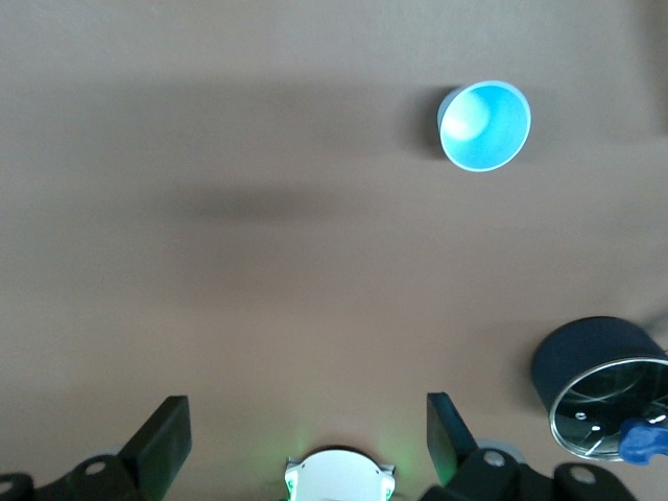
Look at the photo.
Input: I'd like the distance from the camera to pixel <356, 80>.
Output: 16.4 inches
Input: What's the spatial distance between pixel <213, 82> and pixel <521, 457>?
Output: 27.7 inches
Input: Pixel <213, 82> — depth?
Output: 16.7 inches
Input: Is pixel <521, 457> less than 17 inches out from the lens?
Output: no
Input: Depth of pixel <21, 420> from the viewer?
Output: 27.0 inches
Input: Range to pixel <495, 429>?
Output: 24.7 inches
